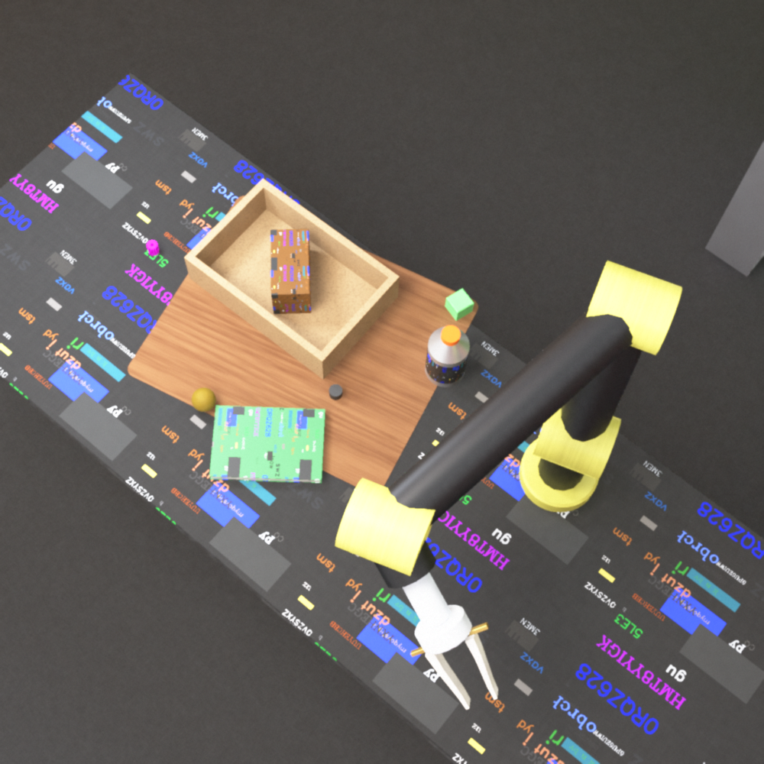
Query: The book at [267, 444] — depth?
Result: Around 6.3ft.
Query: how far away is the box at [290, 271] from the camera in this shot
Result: Around 6.5ft.
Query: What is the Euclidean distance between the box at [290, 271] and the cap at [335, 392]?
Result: Around 0.7ft.
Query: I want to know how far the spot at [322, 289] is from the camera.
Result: Around 6.7ft.
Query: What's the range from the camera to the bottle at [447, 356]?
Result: Around 6.2ft.
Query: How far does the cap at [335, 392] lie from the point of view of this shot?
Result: Around 6.5ft.
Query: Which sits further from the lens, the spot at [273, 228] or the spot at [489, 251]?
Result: The spot at [489, 251].
